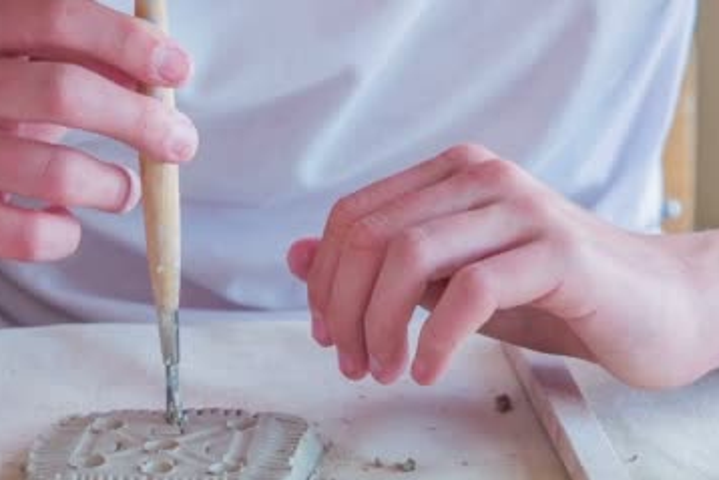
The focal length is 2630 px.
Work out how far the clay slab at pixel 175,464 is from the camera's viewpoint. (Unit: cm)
87.8

